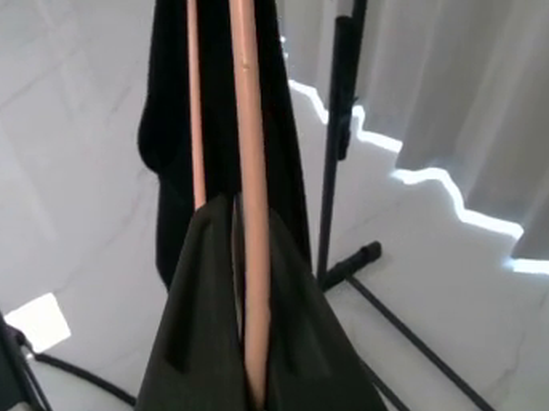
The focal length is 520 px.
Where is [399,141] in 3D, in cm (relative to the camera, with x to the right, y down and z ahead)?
(37.0, -19.3, 166.6)

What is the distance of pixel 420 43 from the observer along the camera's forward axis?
1424 millimetres

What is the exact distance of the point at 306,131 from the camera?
5.730ft

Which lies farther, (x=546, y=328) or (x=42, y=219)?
(x=42, y=219)

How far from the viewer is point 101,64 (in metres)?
2.047

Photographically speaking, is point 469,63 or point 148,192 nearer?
point 469,63

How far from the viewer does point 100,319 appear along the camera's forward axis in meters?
1.306

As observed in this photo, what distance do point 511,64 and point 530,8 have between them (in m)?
0.128

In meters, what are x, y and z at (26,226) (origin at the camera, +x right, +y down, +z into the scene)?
(-0.774, 0.064, 1.514)

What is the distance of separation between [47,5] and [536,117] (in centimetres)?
216.4

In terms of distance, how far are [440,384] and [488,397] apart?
9.9cm

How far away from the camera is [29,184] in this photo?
64.31 inches

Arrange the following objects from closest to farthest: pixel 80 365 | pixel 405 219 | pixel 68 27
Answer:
pixel 80 365 < pixel 405 219 < pixel 68 27

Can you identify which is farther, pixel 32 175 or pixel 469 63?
pixel 32 175

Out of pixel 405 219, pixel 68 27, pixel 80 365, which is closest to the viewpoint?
pixel 80 365

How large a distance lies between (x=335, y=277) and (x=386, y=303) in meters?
0.139

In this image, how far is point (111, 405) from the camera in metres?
1.156

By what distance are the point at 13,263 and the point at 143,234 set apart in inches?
15.57

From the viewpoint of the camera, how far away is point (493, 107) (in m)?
1.338

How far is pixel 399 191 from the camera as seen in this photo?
5.161ft

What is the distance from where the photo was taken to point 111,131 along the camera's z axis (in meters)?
1.785

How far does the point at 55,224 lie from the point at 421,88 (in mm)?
1117

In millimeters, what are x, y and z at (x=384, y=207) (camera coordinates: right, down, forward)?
(305, 7, 1543)
